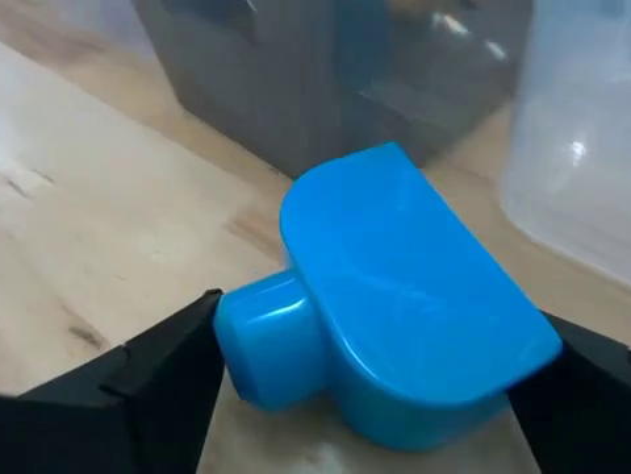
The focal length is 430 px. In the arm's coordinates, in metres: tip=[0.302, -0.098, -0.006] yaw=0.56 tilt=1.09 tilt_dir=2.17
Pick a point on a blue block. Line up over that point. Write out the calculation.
Blue block: pixel (393, 296)
Where the gripper would land: (362, 311)
Error right in the picture ≈ 0.005 m
Error up in the picture ≈ -0.013 m (measured in the arm's xy plane; from this camera angle, the point appears above the landing spot)
Picture right, in the arm's axes = (cos(yaw), sin(yaw)) = (cos(0.56), sin(0.56)) = (0.847, 0.531)
Picture up, in the arm's axes = (-sin(yaw), cos(yaw)) = (-0.531, 0.847)
Move = error right × picture right + error up × picture up = 0.005 × (0.847, 0.531) + (-0.013) × (-0.531, 0.847) = (0.011, -0.008) m
Target = tip + move = (0.302, -0.098) + (0.011, -0.008) = (0.313, -0.106) m
Length of the move = √(0.011² + (-0.008)²) = 0.014 m
Lined up already (within 0.02 m)? 0.014 < 0.02, so yes
